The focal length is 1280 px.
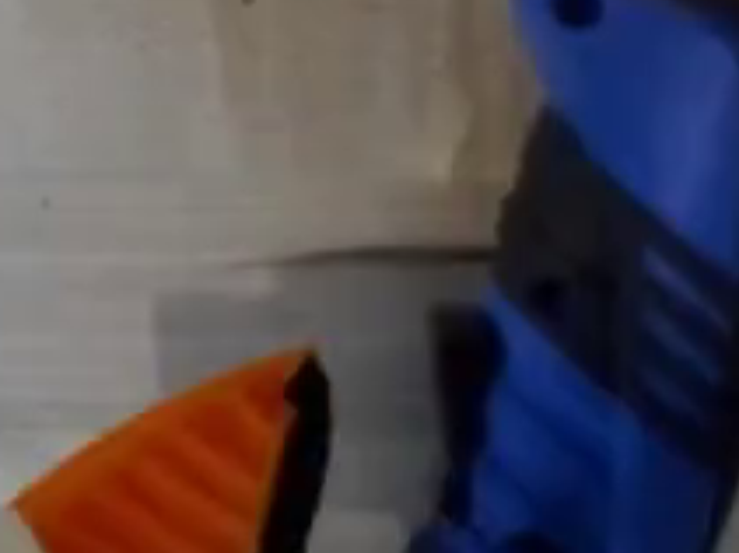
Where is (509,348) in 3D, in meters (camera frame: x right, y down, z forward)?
(0.021, 0.011, 0.189)

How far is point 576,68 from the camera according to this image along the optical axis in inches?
6.87

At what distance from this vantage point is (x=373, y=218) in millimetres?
215

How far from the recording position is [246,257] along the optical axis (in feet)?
0.718

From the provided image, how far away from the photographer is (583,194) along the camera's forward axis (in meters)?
0.180

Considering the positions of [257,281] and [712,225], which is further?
[257,281]

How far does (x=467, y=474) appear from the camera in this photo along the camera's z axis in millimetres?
198

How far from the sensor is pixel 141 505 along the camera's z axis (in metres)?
0.178

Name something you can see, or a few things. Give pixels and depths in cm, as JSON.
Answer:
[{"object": "screwdriver", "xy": [618, 407], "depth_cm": 18.4}]

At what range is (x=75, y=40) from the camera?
0.685 ft

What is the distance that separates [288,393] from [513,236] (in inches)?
1.59

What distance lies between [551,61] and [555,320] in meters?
0.037

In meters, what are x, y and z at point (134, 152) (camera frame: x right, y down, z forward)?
(-0.036, -0.019, 0.214)

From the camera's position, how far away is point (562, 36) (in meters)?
0.174

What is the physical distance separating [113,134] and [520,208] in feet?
0.221

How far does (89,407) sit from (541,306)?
86 millimetres
